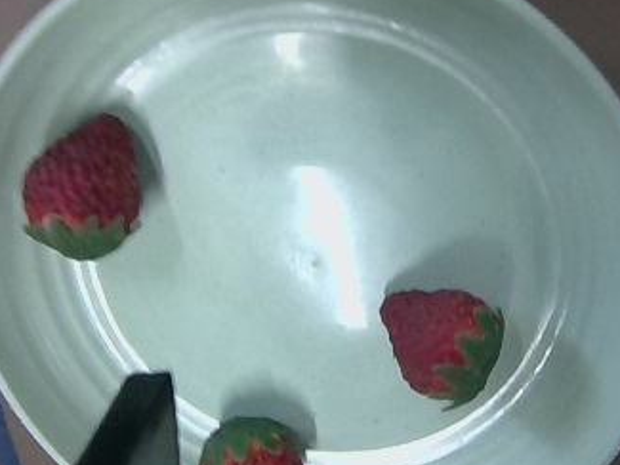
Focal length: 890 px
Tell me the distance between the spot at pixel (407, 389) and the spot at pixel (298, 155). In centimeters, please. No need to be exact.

about 8 cm

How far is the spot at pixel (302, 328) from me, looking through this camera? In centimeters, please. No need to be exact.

about 27 cm

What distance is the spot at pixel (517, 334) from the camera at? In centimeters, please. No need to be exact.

about 26 cm

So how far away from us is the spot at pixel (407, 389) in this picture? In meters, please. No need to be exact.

about 0.27 m

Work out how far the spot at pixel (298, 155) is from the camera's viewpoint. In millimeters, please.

about 245 mm

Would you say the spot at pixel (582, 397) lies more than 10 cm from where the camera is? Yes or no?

yes

